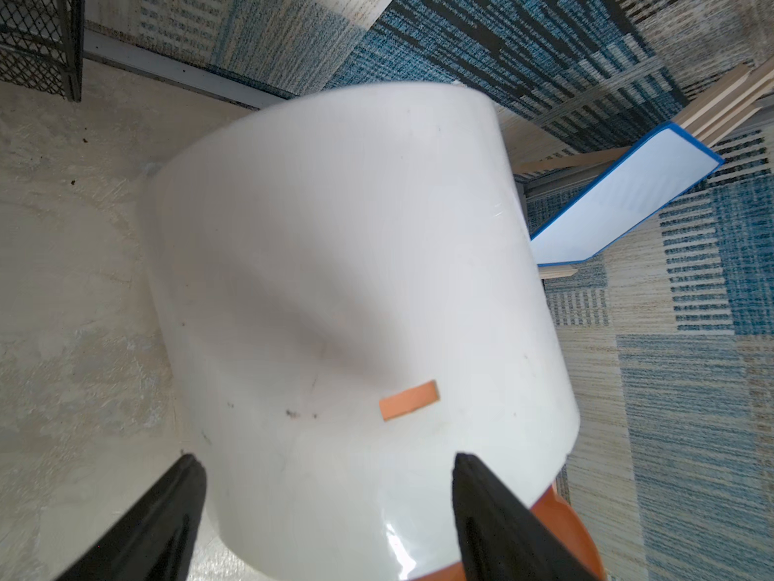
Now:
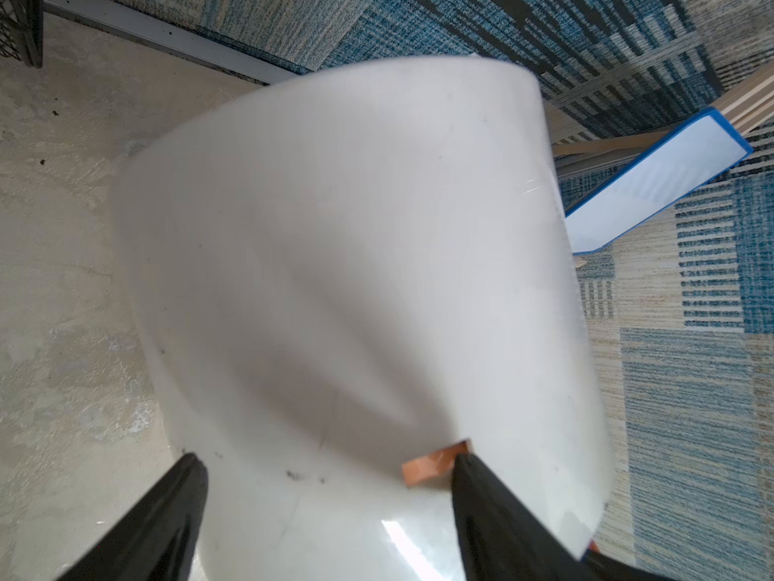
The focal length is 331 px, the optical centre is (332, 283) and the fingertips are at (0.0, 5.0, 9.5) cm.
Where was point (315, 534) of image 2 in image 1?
[311, 465]
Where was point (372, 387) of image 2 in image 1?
[352, 336]
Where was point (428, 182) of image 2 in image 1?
[393, 176]
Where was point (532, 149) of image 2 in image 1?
[488, 155]
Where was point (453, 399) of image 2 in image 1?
[419, 353]
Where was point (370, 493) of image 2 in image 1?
[354, 427]
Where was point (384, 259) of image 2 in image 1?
[359, 235]
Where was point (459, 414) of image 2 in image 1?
[425, 364]
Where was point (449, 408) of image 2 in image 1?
[416, 359]
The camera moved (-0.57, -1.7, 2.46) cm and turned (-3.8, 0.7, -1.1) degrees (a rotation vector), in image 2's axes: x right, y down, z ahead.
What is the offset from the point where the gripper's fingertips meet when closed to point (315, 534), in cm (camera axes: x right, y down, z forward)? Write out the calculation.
Match in image 1: (311, 465)
Lens distortion: small
Without the rotation = (311, 465) rotated by (3.8, -0.7, 1.1) degrees = (305, 437)
Disparity in y = 437 - 534 = -97 px
Pixels from centre = 437 - 283 = 154 px
Depth = (focal length * move down - pixels from centre * move ahead) / disparity = (331 * (-1.7) - 154 * 2.46) / (-97) = (-562.7 - 378.84) / (-97) = -941.54 / (-97) = 9.7 cm
Right of the camera ~ -0.5 cm
Down from the camera ~ 6.9 cm
From the fingertips = (right, down, depth) - fingertips = (-0.5, 6.9, 9.7) - (0.0, 5.0, 9.5) = (-0.5, 1.9, 0.2) cm
Between the fingers? maybe
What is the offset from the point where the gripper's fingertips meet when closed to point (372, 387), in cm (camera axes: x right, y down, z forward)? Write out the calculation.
Match in image 1: (352, 336)
Lens distortion: small
Without the rotation = (352, 336) rotated by (3.8, -0.7, 1.1) degrees = (347, 314)
Disparity in y = 314 - 387 = -73 px
Pixels from centre = 314 - 283 = 31 px
Depth = (focal length * move down - pixels from centre * move ahead) / disparity = (331 * (-1.7) - 31 * 2.46) / (-73) = (-562.7 - 76.26) / (-73) = -638.96 / (-73) = 8.8 cm
Right of the camera ~ 1.1 cm
Down from the camera ~ 2.6 cm
From the fingertips = (right, down, depth) - fingertips = (1.1, 2.6, 8.8) - (0.0, 5.0, 9.5) = (1.1, -2.4, -0.7) cm
Between the fingers? no
